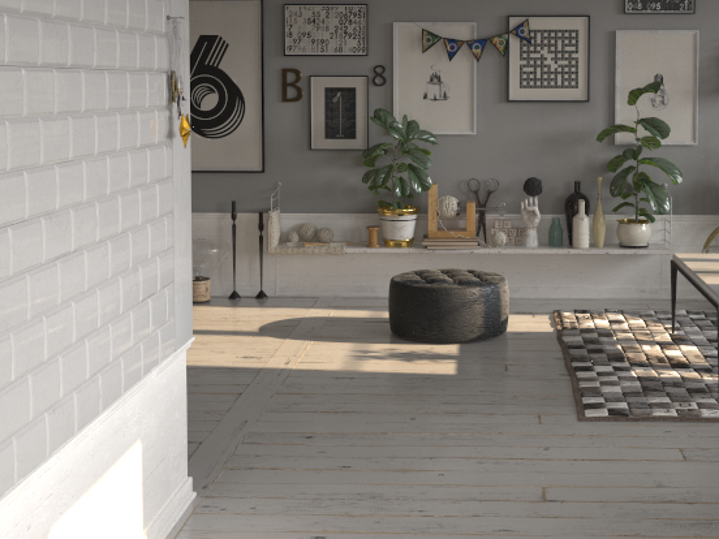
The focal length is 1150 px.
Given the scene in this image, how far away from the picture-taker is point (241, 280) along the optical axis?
27.6ft

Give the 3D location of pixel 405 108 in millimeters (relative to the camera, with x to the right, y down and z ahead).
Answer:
(324, -1133, 8070)

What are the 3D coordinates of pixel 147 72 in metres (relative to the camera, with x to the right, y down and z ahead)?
(-0.67, -0.63, 3.68)

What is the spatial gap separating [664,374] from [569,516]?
200cm

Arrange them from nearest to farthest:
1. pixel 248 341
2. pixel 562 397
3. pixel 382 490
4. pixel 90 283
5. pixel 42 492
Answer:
1. pixel 42 492
2. pixel 90 283
3. pixel 382 490
4. pixel 562 397
5. pixel 248 341

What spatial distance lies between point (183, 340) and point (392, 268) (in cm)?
420

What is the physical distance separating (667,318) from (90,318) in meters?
4.91

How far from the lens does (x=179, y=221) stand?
408 cm

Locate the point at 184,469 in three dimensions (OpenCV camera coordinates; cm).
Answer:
(-63, 71, 434)

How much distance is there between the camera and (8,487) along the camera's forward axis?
2732 mm

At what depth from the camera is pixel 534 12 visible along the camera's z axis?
788 centimetres

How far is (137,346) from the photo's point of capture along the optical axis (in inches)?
144

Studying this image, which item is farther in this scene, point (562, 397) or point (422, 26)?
point (422, 26)

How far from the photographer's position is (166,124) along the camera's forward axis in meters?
3.87

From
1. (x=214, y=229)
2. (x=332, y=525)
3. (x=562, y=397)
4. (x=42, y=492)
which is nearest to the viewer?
(x=42, y=492)

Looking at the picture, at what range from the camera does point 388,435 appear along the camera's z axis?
5090mm

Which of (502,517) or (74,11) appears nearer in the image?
(74,11)

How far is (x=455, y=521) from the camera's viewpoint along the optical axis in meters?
4.10

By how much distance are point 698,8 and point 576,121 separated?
1.16 metres

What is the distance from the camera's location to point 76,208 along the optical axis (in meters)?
3.09

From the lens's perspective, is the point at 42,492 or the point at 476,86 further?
the point at 476,86

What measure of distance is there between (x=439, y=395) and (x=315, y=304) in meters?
2.48

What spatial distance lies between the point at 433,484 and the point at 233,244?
4081 millimetres
